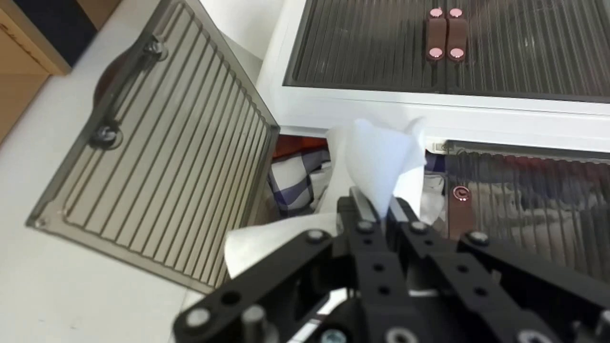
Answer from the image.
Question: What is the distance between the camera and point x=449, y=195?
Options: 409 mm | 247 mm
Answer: 409 mm

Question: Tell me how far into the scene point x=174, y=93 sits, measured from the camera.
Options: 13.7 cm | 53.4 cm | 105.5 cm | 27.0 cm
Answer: 27.0 cm

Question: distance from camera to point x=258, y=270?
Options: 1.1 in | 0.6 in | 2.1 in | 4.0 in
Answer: 4.0 in

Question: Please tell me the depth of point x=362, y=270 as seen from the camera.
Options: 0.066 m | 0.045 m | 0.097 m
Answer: 0.097 m

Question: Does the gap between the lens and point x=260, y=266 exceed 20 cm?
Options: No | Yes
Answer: No

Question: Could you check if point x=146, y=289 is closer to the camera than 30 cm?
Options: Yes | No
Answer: No

